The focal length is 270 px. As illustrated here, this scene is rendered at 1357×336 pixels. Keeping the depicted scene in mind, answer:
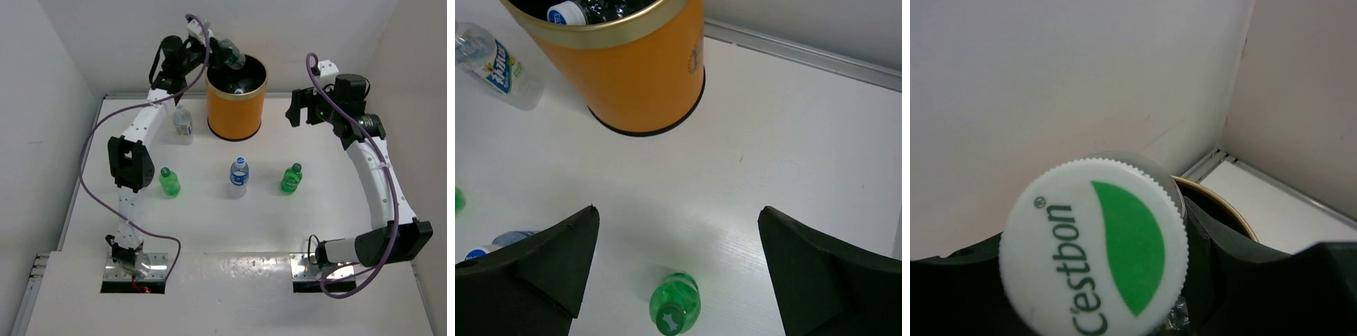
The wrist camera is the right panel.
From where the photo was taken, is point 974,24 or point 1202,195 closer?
point 974,24

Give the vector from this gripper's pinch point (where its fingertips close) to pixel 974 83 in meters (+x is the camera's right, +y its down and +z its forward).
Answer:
(-0.157, -0.105, 0.125)

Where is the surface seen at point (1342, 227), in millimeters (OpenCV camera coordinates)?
(461, 133, 605)

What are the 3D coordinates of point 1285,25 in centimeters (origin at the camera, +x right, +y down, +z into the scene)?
(32.4, -30.7, 58.7)

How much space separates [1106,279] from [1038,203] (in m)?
0.024

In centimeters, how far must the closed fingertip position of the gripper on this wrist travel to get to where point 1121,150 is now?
36.3

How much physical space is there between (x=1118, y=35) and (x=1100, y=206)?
1.211 feet

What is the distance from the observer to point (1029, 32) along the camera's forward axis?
0.291 m

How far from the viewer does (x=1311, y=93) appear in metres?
0.620

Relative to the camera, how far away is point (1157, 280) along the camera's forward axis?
0.214 ft

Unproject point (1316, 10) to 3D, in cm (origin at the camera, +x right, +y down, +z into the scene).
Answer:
(36.0, -31.3, 54.0)

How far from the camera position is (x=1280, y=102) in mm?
677

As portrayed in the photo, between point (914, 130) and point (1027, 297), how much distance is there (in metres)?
0.275

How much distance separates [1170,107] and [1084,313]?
20.88 inches

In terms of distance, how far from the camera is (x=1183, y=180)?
329 millimetres

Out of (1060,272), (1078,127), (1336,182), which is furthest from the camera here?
(1336,182)

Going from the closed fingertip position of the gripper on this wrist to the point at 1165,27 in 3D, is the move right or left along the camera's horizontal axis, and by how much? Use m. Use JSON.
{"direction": "right", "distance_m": 0.054}

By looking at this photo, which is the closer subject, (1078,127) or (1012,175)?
(1012,175)

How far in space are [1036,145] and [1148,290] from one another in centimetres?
33.5

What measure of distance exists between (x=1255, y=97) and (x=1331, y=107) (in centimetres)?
17.0

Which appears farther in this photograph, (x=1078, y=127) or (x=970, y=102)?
(x=1078, y=127)

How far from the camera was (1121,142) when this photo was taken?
496 millimetres

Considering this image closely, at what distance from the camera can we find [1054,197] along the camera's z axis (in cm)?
6.6

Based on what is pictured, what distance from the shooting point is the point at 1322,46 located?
56.3cm

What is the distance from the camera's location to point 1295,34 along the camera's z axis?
1.910 feet

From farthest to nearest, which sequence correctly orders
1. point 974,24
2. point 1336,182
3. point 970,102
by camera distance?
1. point 1336,182
2. point 970,102
3. point 974,24

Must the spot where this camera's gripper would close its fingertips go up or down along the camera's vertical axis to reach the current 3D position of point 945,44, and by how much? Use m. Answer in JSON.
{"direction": "up", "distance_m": 0.130}
